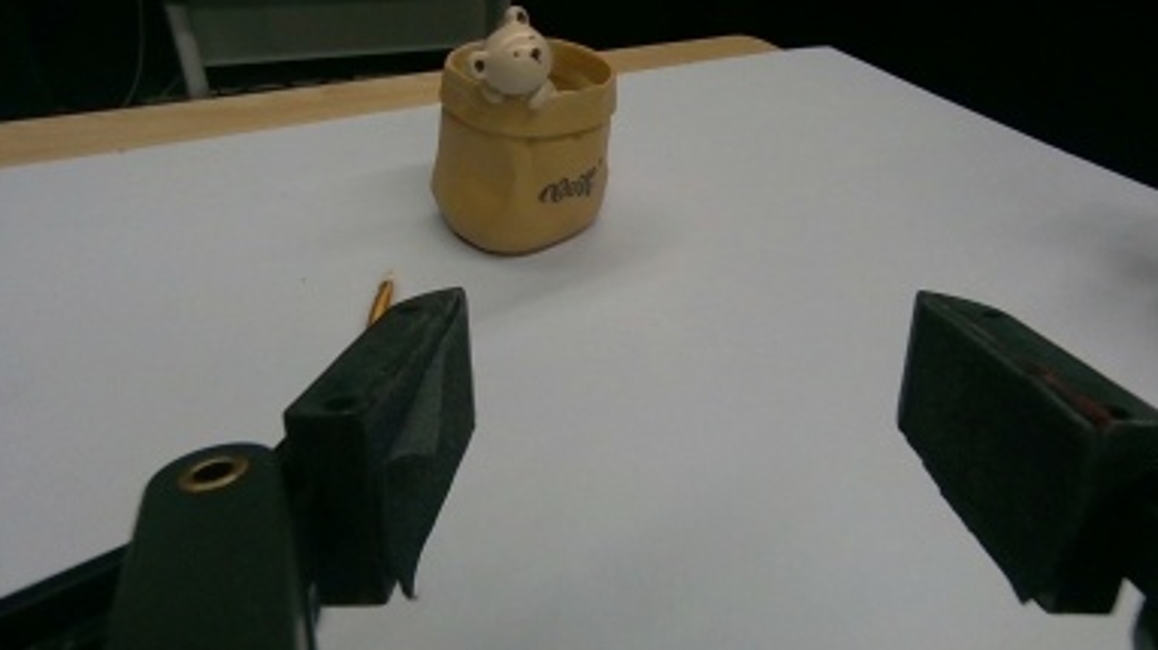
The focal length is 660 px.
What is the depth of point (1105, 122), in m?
0.70
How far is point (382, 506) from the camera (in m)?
0.07
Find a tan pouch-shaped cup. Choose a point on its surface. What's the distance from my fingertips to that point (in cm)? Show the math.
Where the fingertips would meet: at (679, 346), depth ≈ 11.4 cm
Tan pouch-shaped cup: at (521, 158), depth ≈ 28.0 cm
Ahead = object depth - fingertip depth = 28.0 - 11.4 = 16.6 cm
Right of the fingertips ≈ -5.3 cm
Down from the fingertips ≈ -6.9 cm
Distance = √(ahead² + right² + down²) = √(16.6² + (-5.3)² + (-6.9)²) = 18.7 cm
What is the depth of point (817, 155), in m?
0.45
